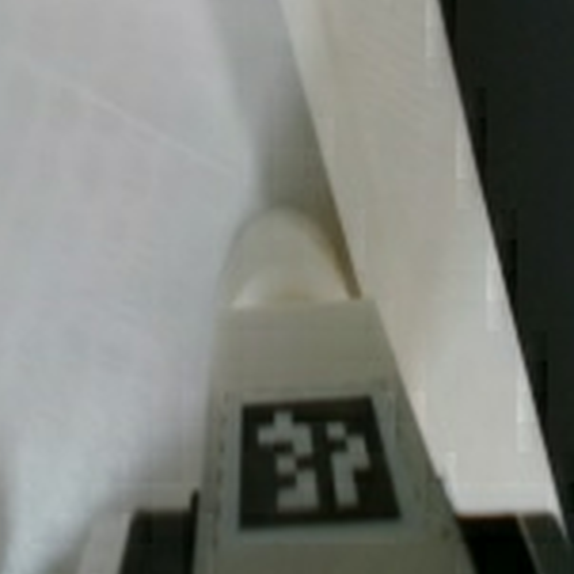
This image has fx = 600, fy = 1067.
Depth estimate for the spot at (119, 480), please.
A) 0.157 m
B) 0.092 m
A)
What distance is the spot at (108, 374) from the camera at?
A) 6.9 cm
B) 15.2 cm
B)
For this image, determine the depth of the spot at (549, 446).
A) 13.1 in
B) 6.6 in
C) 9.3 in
B)
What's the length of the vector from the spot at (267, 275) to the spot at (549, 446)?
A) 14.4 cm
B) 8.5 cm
B)
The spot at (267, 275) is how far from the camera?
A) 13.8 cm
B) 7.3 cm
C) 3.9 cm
A)
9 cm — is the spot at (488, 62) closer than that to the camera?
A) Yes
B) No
B)
